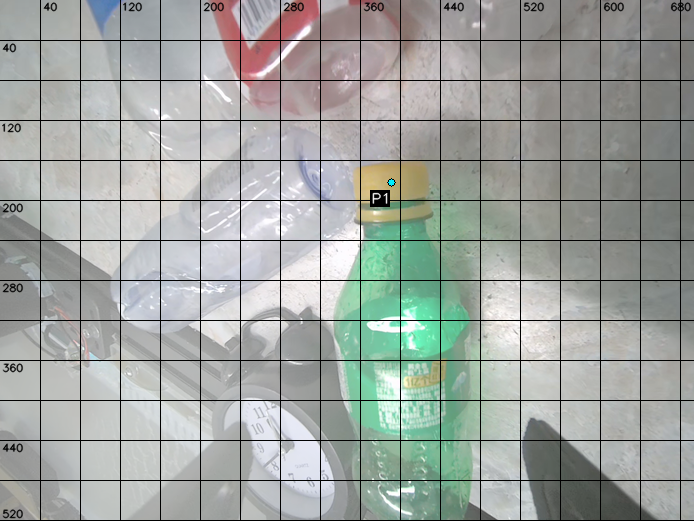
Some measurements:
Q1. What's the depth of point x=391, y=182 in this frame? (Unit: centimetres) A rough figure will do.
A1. About 11 centimetres

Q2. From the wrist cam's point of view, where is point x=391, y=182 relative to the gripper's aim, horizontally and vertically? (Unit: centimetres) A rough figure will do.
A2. Right by 0 centimetres, then up by 6 centimetres

